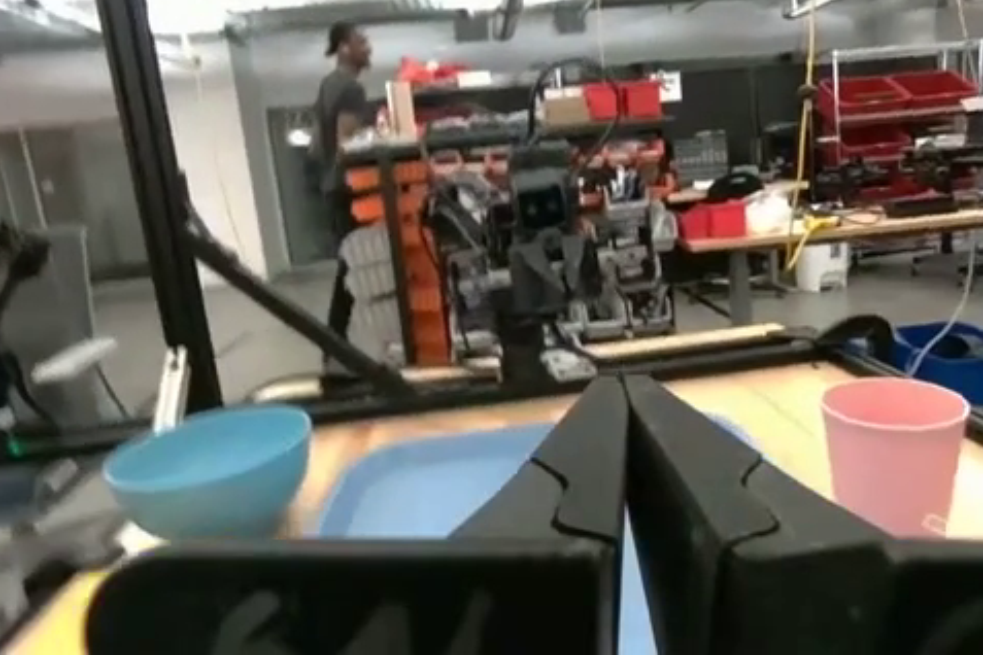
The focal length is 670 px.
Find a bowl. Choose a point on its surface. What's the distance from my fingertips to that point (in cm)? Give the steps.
Where the fingertips would meet: pixel (617, 401), depth: about 10.9 cm
Bowl: pixel (217, 480), depth: about 46.3 cm
Forward = object depth - fingertip depth = 46.3 - 10.9 = 35.4 cm
Right of the fingertips: about -24.5 cm
Down from the fingertips: about 11.7 cm
Total distance = sqrt(forward^2 + right^2 + down^2) = sqrt(35.4^2 + (-24.5)^2 + 11.7^2) = 44.6 cm
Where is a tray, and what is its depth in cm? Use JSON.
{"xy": [448, 472], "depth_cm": 60.0}
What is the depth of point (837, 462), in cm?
40.5
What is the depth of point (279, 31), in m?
4.916
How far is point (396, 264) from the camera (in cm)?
273.3
